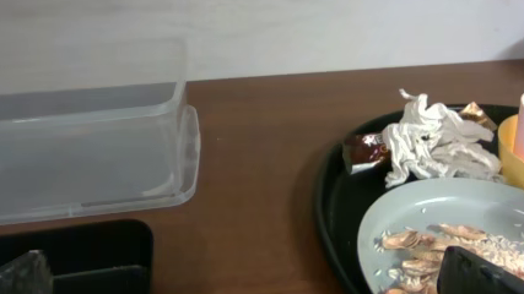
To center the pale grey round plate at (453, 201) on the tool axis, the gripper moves 0.178 m right and 0.135 m down.
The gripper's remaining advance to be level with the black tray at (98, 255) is 0.161 m.
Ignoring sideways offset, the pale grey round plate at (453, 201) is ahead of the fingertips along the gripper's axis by 0.212 m.
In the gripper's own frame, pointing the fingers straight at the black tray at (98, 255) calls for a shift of 0.116 m left and 0.150 m down.
